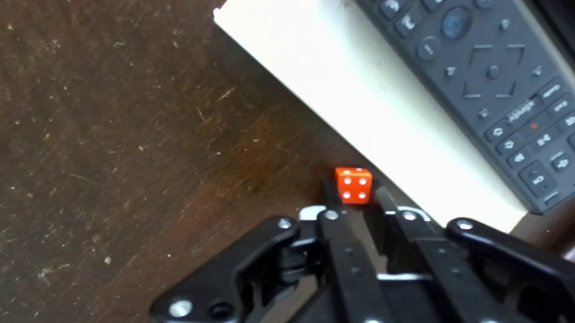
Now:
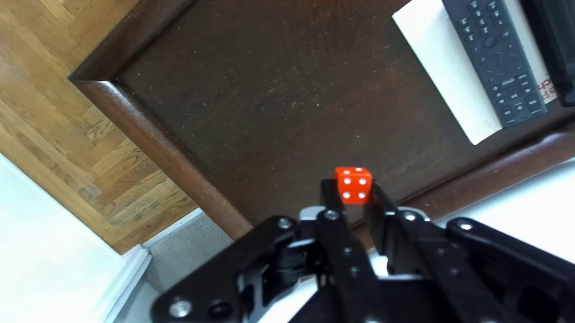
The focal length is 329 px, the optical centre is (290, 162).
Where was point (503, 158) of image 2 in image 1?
hidden
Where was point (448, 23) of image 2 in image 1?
[345, 11]
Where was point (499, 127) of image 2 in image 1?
[522, 211]
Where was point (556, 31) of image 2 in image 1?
out of view
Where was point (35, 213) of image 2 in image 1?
out of view
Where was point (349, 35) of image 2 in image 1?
[129, 83]
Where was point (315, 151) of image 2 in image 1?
out of view
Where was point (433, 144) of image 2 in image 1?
hidden
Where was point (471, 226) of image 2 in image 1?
on the gripper
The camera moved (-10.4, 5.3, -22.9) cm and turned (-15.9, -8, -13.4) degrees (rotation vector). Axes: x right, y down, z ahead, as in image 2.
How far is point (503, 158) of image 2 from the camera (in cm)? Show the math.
Same point in image 1: hidden, so can't triangulate
Estimated depth ≈ 41.6 cm
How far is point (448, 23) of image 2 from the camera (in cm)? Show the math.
Same point in image 1: (345, 11)
Lens distortion: small
Corrected for the turn = (345, 11) rotated by (15.9, 8, 13.4) degrees = (464, -101)
Shift in y = -101 − 23 = -124 px
Pixels from centre = -101 − 162 = -263 px
Depth = (focal length × move down − pixels from centre × move ahead) / shift = (329 × 5.3 − (-263) × (-22.9)) / (-124) = (1743.7 − 6022.7) / (-124) = -4279 / (-124) = 34.5 cm
